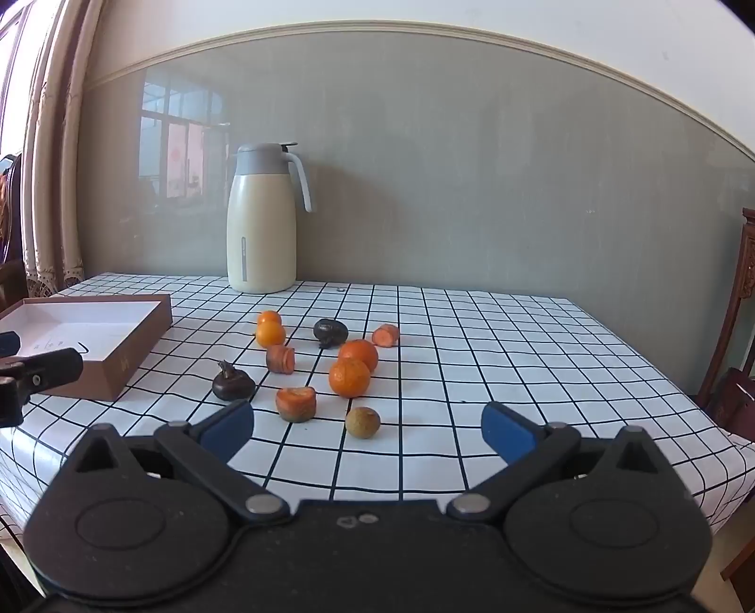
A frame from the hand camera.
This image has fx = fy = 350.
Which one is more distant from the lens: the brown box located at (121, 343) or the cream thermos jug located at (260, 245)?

The cream thermos jug, it's more distant.

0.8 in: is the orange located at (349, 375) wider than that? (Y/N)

Y

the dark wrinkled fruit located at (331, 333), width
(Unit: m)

It measures about 0.040 m.

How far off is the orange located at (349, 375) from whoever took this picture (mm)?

Roughly 323 mm.

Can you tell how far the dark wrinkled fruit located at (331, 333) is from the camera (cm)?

42.6 cm or so.

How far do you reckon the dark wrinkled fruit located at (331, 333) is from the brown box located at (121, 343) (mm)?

Looks like 247 mm.

